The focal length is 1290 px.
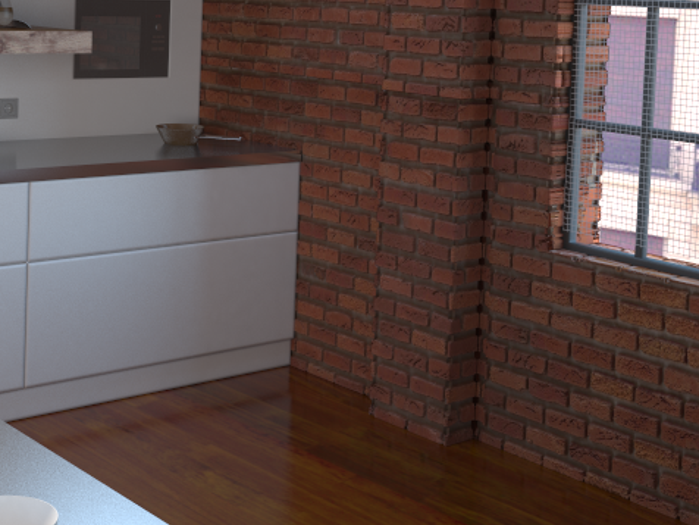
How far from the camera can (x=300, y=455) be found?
4.33 metres

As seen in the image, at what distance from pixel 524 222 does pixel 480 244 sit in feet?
0.69

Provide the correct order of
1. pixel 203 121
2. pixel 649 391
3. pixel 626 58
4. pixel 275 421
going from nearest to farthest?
1. pixel 649 391
2. pixel 275 421
3. pixel 203 121
4. pixel 626 58

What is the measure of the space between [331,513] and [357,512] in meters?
0.08

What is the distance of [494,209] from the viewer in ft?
14.3

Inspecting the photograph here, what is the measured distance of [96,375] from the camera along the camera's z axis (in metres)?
4.71

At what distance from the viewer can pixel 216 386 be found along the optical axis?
5001mm

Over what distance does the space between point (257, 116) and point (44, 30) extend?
1.13 metres

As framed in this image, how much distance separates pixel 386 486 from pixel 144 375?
1165 millimetres

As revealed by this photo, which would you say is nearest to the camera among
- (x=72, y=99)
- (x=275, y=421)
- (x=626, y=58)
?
(x=275, y=421)

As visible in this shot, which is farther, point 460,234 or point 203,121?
point 203,121

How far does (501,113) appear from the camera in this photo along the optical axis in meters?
4.28

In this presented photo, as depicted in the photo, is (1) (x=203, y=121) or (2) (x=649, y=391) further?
(1) (x=203, y=121)

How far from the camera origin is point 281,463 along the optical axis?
4.25 m

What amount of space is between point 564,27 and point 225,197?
4.96 feet

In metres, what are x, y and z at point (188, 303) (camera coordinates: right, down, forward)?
(-0.60, 0.15, 4.89)

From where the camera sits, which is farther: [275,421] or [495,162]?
[275,421]

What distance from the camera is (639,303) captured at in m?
3.97

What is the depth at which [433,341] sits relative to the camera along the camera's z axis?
14.6 ft

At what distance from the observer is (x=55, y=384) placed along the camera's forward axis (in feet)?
15.1

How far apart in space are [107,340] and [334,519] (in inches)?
49.5

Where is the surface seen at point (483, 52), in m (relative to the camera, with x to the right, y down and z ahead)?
(0.45, -0.70, 4.26)

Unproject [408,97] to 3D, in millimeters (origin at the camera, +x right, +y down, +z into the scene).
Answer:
(206, -565, 4432)
